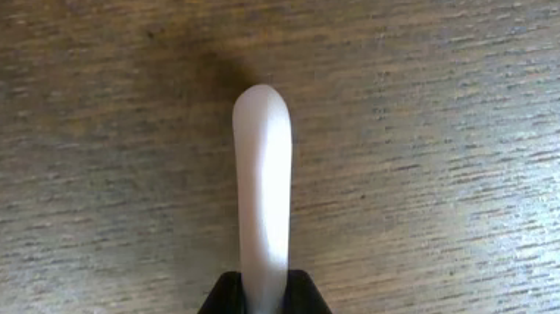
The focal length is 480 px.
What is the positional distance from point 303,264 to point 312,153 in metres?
0.03

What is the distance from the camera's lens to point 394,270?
111mm

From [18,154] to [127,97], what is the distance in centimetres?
2.5

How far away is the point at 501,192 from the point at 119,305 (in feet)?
0.29

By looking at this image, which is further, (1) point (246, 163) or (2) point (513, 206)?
(2) point (513, 206)

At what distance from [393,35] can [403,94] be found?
12 millimetres

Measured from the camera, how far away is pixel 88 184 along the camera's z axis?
0.313 ft

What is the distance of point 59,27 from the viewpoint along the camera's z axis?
83 mm

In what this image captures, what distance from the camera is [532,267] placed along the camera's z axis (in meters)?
0.12

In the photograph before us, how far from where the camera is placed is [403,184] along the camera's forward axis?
10.2 centimetres

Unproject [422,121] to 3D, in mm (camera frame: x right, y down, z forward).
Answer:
(29, -7, 97)

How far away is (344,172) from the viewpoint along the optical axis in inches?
3.93

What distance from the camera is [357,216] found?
105 millimetres

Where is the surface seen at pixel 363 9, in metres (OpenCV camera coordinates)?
(0.015, -0.027, 0.086)

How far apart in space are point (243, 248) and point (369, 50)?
44mm

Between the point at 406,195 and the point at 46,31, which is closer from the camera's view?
the point at 46,31

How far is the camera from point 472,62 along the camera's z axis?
0.303 feet

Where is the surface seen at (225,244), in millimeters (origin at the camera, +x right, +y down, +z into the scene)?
(-12, 19, 105)

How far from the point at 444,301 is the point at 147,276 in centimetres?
7.0

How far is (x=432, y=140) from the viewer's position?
3.88 inches

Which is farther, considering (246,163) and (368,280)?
(368,280)
